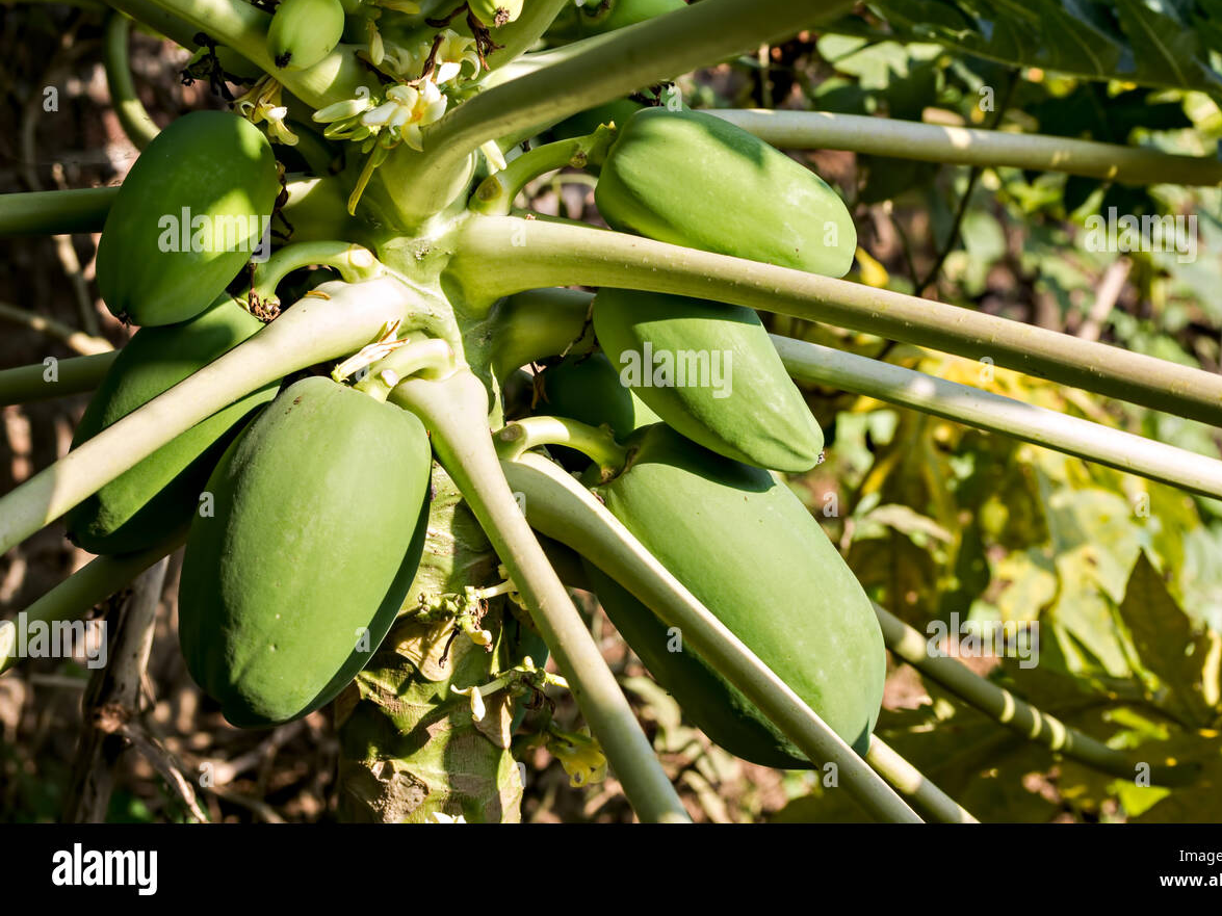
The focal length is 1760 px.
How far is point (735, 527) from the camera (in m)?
0.931
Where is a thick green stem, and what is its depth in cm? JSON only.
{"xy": [972, 146], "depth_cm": 120.1}
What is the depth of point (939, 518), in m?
1.594
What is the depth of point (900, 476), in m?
1.620
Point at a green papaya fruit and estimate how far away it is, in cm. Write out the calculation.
Pixel: (303, 551)
Edges: (233, 722), (365, 397)
Apparent size = √((365 − 233)² + (722 − 397)²) = 351 px
True size ≈ 17.3 cm
Depth = focal length × true size ÷ apparent size = 1760 × 17.3 ÷ 351 = 86.7 cm
